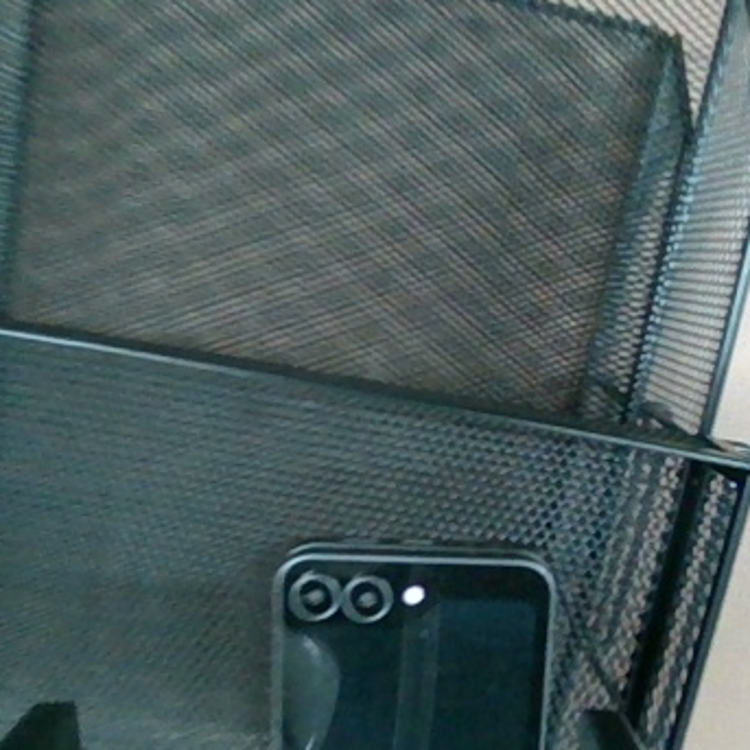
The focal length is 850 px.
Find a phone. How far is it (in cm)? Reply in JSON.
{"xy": [414, 648], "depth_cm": 22.0}
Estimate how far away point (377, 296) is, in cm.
33.8
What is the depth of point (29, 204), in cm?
32.6
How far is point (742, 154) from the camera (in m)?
0.23
